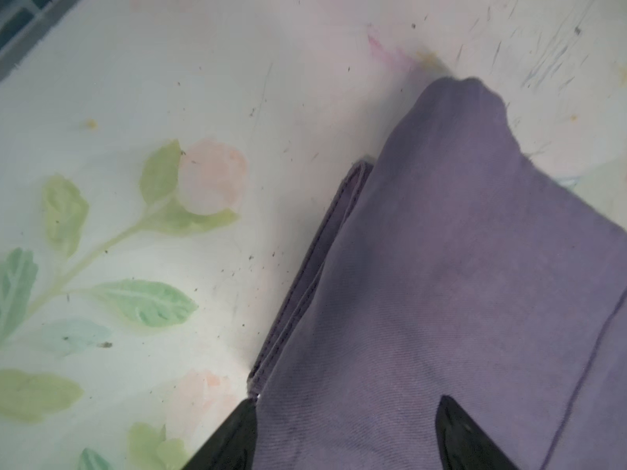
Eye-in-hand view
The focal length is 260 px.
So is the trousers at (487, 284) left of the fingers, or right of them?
right
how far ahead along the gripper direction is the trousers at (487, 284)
7.0 cm
